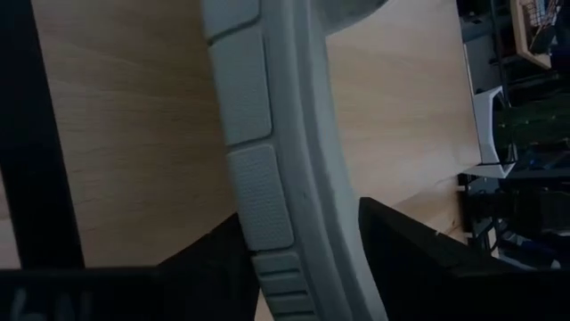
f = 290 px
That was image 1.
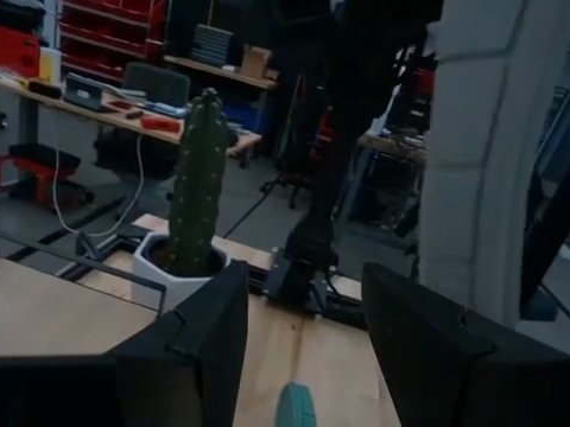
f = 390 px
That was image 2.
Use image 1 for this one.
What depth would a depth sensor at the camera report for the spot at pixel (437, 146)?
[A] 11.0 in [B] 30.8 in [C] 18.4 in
[A] 11.0 in

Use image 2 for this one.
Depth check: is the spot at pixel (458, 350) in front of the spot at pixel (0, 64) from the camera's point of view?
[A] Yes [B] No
[A] Yes

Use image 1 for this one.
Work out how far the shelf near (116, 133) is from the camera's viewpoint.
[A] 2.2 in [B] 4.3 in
[B] 4.3 in

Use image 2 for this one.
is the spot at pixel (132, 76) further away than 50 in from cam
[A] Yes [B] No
[A] Yes

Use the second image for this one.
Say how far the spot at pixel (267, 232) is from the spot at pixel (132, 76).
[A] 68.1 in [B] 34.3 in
[A] 68.1 in

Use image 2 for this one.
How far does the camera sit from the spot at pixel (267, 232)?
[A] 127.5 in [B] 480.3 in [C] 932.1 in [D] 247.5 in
[A] 127.5 in

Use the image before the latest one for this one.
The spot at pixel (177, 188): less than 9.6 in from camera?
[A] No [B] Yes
[B] Yes

